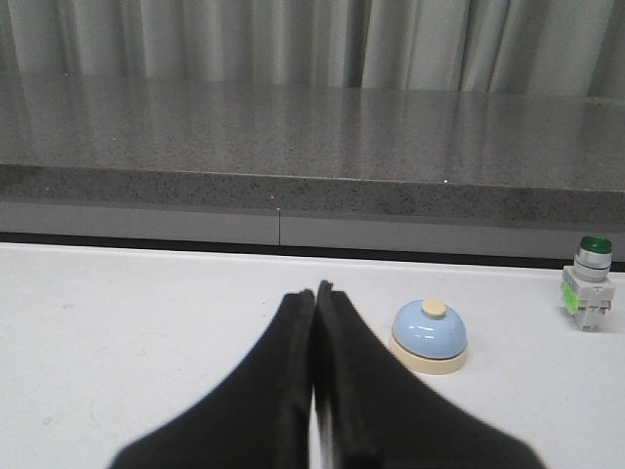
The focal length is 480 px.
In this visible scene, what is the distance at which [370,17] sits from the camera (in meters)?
1.022

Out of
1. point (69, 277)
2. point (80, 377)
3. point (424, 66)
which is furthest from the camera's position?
point (424, 66)

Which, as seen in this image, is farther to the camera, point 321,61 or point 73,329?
point 321,61

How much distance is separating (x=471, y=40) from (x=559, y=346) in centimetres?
80.9

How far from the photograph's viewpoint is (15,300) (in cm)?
45.7

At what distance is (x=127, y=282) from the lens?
0.490 metres

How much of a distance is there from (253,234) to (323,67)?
2.172ft

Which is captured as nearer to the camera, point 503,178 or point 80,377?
point 80,377

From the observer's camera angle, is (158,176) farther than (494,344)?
Yes

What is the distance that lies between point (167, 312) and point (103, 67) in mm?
879

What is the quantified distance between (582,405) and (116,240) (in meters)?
0.490

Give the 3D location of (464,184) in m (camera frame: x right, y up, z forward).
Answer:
(0.157, 0.030, 0.500)

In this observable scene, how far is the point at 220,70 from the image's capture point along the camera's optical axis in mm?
1083

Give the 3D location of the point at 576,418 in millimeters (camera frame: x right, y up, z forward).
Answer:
(186, -146, 342)

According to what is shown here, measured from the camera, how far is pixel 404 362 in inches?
15.24

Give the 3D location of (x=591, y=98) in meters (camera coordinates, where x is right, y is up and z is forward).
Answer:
(0.573, 0.236, 0.995)

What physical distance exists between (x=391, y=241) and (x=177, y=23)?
80.4 centimetres

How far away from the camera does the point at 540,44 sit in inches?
42.92

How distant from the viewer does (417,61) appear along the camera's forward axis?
1065mm

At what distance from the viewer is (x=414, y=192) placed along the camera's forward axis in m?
0.507

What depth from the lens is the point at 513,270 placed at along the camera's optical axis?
535 mm

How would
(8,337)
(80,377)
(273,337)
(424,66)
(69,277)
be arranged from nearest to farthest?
(273,337)
(80,377)
(8,337)
(69,277)
(424,66)

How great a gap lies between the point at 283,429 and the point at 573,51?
1228 mm
